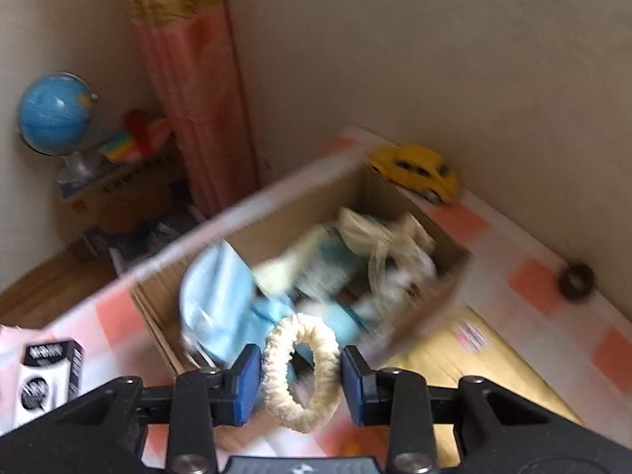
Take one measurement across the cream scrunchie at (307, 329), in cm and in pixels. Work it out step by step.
Real size ≈ 4.7 cm
Edge pixels: (298, 430), (304, 314)
Size in pixels = sqrt((304 - 298)^2 + (430 - 314)^2) = 116 px
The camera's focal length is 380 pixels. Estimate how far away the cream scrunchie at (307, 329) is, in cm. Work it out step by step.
Distance = focal length * real size / size in pixels = 380 * 4.7 / 116 = 15.4 cm
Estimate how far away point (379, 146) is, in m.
0.48
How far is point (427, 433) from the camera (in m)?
0.07
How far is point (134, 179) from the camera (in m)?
0.87
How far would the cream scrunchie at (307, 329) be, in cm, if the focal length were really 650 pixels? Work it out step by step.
Distance = focal length * real size / size in pixels = 650 * 4.7 / 116 = 26.3 cm
